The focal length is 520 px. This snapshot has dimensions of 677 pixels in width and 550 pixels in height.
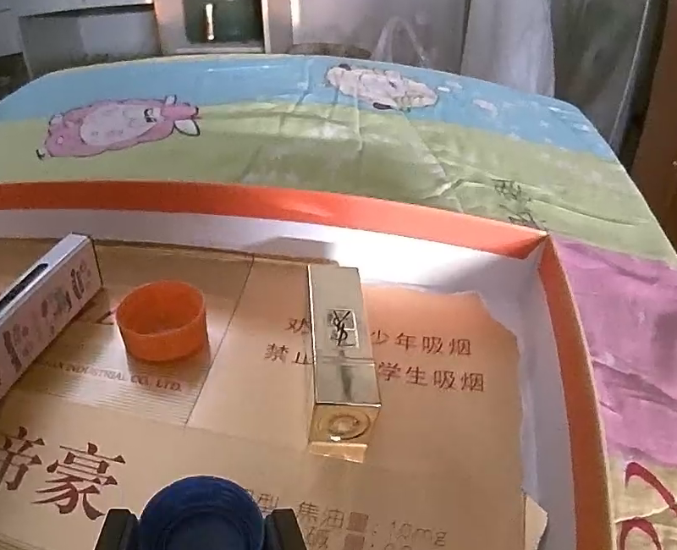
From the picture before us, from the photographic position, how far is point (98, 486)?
122mm

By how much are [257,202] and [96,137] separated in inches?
7.29

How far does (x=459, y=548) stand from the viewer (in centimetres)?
12.1

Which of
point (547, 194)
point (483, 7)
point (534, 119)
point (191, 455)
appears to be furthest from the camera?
point (483, 7)

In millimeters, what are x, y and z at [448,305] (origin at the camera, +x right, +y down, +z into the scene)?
(41, 10, 191)

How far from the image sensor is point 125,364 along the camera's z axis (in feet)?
0.516

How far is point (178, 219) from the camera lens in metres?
0.200

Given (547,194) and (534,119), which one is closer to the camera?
(547,194)

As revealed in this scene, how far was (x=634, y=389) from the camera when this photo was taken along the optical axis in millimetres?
179

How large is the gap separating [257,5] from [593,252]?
58.59 inches

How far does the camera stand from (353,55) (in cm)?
172.4

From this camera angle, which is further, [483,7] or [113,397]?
[483,7]

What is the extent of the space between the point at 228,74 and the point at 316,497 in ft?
1.225

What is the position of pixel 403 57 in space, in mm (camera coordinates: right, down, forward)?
(170, -498, 1124)

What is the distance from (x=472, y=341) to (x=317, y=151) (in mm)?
156

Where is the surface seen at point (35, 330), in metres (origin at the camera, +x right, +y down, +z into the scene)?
(-0.099, 0.016, 0.151)

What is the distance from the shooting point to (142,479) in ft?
0.413

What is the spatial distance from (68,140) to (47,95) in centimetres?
14.5

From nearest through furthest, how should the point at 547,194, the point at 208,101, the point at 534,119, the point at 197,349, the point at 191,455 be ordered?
the point at 191,455 → the point at 197,349 → the point at 547,194 → the point at 208,101 → the point at 534,119

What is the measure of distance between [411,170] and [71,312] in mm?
192

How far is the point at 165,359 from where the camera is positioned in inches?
6.29

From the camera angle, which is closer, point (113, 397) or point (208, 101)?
point (113, 397)

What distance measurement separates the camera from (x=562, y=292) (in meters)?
0.164
